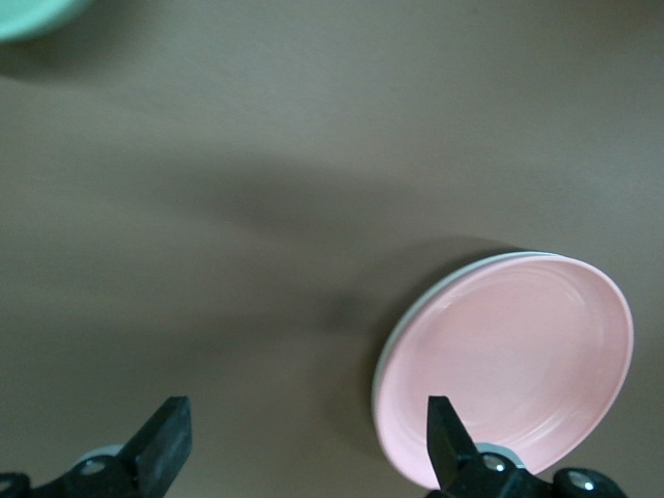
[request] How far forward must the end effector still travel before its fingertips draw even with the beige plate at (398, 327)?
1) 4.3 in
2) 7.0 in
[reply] 1
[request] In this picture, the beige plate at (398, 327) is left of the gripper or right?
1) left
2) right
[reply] 2
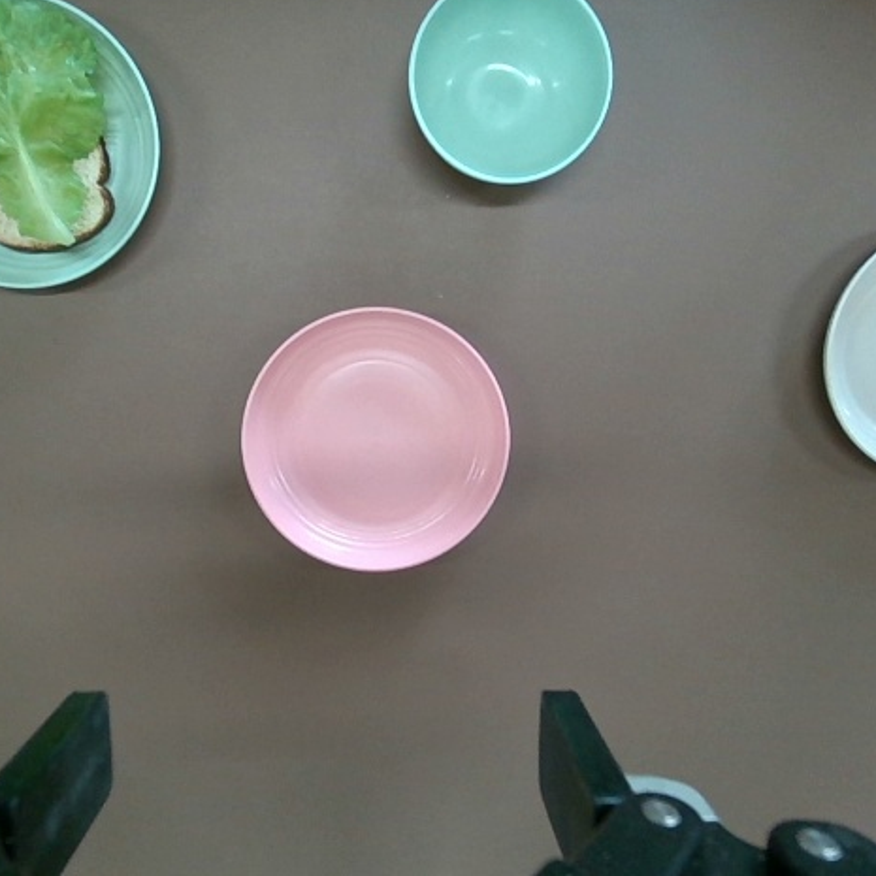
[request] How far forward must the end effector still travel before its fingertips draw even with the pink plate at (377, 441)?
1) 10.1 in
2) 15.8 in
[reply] 2
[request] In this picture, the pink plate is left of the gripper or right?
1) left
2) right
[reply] 2
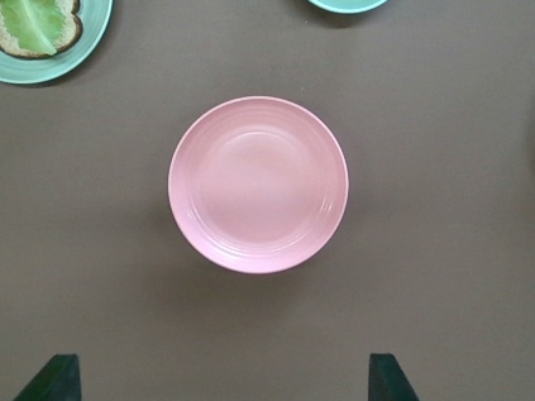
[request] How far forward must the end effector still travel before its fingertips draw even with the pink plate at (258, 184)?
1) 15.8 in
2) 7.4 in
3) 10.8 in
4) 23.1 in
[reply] 1
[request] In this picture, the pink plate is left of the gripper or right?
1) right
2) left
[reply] 1
